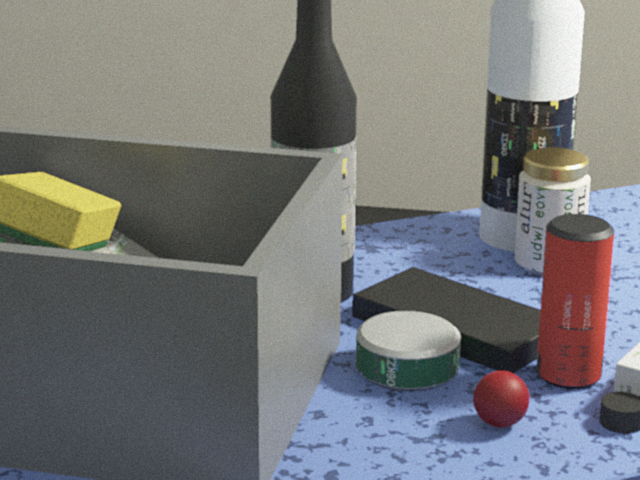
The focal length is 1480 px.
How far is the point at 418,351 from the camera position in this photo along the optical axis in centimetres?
117.1

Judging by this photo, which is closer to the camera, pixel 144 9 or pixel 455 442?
pixel 455 442

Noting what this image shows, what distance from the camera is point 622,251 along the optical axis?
146.1 centimetres

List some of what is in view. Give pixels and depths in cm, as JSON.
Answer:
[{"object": "jar", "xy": [547, 198], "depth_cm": 136.9}, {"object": "sponge", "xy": [55, 213], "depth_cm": 107.3}]

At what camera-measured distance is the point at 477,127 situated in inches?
146.79

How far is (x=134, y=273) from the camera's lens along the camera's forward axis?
3.238 ft

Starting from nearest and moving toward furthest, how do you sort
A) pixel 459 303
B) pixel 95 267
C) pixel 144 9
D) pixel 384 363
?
pixel 95 267 → pixel 384 363 → pixel 459 303 → pixel 144 9

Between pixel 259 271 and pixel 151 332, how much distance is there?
89 millimetres

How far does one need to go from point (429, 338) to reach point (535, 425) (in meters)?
0.116

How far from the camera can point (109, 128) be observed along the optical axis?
3.914m

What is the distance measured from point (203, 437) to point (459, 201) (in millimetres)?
2832

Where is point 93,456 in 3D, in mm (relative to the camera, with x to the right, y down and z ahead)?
(-160, 153, 1048)

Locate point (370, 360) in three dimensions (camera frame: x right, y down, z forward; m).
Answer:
(0.040, 0.096, 1.185)

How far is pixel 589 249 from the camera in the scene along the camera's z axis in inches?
44.87

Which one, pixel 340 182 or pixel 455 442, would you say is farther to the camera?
pixel 340 182

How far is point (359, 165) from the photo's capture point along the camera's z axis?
3.823 meters

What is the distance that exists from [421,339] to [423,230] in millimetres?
332

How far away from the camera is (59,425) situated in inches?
41.16
